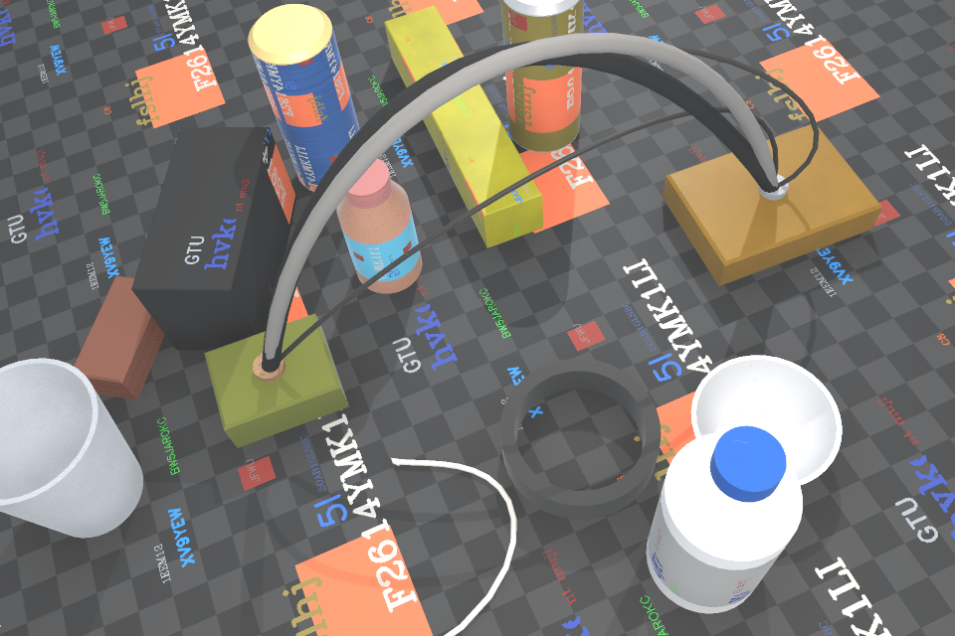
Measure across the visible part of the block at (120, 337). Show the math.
Real span ≈ 4.3 cm
Edge pixels: (93, 325), (155, 354)
Apparent span = √((155 − 93)² + (354 − 325)²) = 68 px
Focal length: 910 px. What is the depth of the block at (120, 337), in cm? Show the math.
Depth = focal length × real span / apparent span = 910 × 4.3 / 68 = 57.5 cm
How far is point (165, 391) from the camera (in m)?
0.591
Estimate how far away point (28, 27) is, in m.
0.787
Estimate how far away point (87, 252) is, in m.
0.654
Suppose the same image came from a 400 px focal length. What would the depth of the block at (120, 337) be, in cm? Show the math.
Depth = focal length × real span / apparent span = 400 × 4.3 / 68 = 25.3 cm
